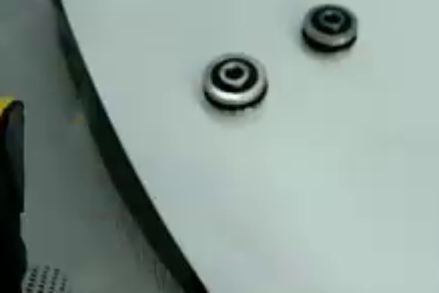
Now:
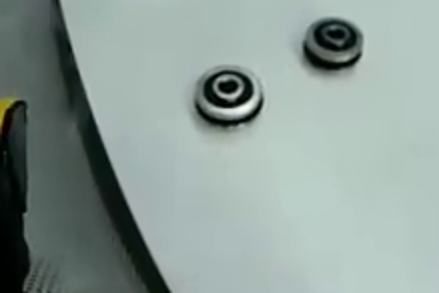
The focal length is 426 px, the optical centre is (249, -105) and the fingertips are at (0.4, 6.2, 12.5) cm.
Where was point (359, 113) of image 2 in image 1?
[358, 98]
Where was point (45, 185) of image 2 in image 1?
[46, 183]
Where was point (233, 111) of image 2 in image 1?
[240, 96]
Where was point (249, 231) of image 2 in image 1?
[262, 214]
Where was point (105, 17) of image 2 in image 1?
[107, 11]
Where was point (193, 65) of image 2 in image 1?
[199, 53]
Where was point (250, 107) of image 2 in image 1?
[255, 93]
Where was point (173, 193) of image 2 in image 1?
[187, 179]
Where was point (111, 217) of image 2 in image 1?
[126, 206]
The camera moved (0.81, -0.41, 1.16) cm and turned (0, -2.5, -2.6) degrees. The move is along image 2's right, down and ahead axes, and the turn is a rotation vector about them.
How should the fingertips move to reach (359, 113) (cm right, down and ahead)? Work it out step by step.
Same point in image 1: (358, 98)
Lens distortion: too large to triangulate
Depth by eye ≈ 24.0 cm
Right of the camera ≈ 7.1 cm
Down from the camera ≈ 13.9 cm
From the fingertips = (right, down, depth) − fingertips = (7.1, 13.9, 24.0) − (0.4, 6.2, 12.5) = (6.7, 7.7, 11.5) cm
If I closed now, would that point be between the fingertips? no
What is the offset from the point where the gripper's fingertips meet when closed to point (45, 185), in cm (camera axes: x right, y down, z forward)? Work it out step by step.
Same point in image 1: (46, 183)
Lens distortion: too large to triangulate
Depth by eye ≈ 17.3 cm
Right of the camera ≈ -11.2 cm
Down from the camera ≈ 15.9 cm
From the fingertips = (right, down, depth) − fingertips = (-11.2, 15.9, 17.3) − (0.4, 6.2, 12.5) = (-11.6, 9.7, 4.8) cm
If I closed now, would that point be between the fingertips? no
